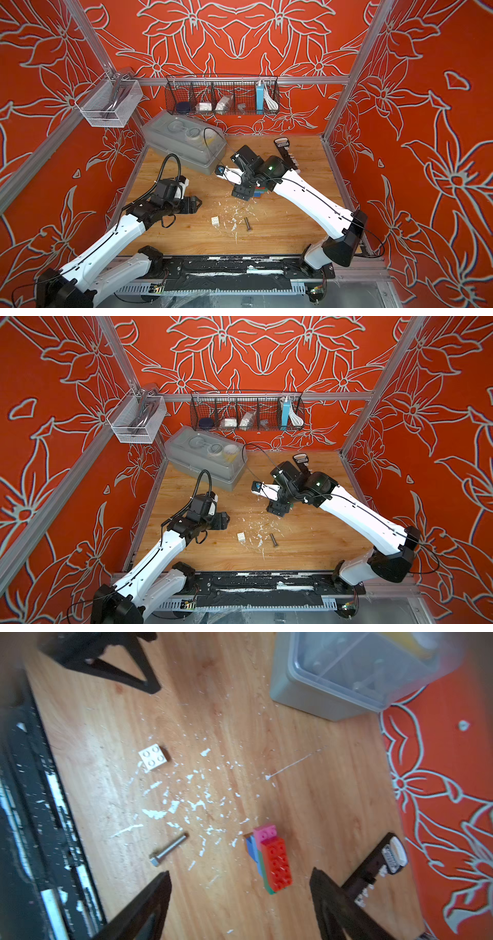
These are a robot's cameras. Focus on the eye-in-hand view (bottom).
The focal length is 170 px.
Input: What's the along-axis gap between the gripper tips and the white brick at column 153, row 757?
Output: About 21.7 centimetres, forward only.
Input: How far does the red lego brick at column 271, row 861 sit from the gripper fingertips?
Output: Approximately 16.4 centimetres.
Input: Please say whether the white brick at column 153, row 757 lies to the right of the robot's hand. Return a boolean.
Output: false
